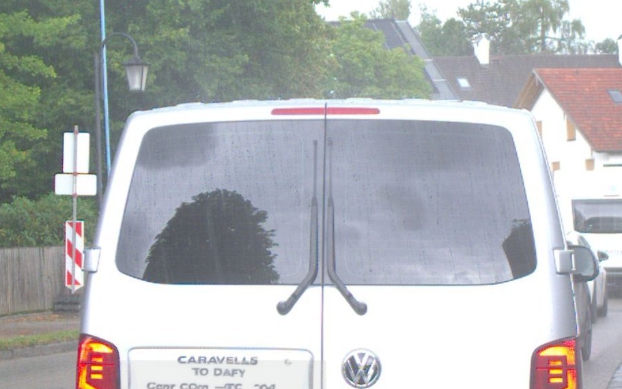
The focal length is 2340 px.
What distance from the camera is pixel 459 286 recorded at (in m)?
7.98

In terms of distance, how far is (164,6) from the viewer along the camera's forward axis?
1842 inches

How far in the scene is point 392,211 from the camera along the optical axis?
802 centimetres

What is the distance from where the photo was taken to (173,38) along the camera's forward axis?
44050 mm

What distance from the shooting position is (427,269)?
25.8 ft

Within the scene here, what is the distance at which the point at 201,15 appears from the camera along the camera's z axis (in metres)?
44.6

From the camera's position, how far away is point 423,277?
7.93 metres

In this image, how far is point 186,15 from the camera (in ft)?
147

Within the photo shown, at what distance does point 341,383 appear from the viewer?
26.0 ft
